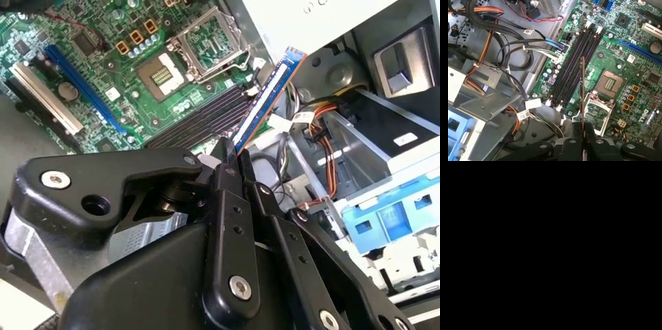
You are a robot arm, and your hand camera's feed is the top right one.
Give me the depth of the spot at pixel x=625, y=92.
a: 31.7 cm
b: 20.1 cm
a
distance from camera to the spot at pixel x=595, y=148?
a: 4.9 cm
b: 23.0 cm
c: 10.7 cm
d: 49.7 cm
c
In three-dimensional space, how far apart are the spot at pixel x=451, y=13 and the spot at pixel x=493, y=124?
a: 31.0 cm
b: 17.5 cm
b
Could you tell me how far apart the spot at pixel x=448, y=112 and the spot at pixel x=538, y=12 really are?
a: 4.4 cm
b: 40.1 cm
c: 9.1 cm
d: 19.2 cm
d
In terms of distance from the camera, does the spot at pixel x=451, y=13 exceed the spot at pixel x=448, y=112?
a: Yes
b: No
a
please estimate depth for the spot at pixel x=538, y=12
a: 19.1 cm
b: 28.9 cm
b
